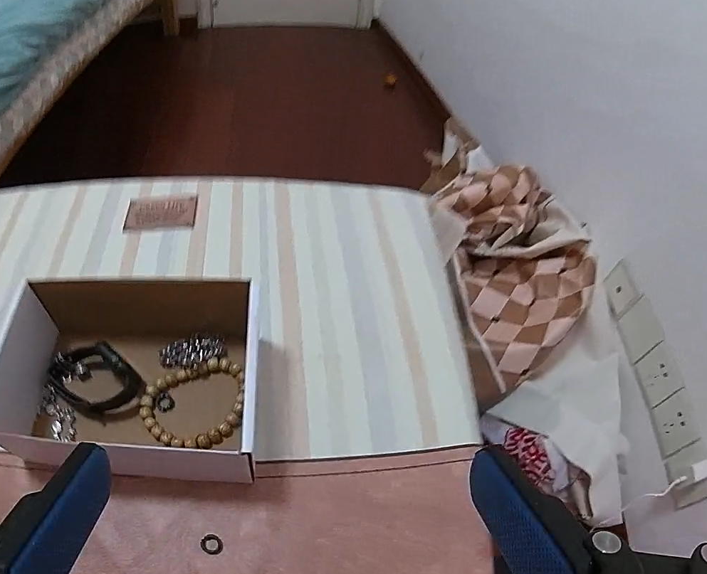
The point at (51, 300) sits 0.273 meters from the camera.
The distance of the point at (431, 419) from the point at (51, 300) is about 0.302 meters.
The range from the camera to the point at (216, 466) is 0.230 meters.
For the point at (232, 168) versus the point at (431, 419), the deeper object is the point at (232, 168).
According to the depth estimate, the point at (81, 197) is 0.414 meters from the camera.
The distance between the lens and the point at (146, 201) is 0.420 meters.
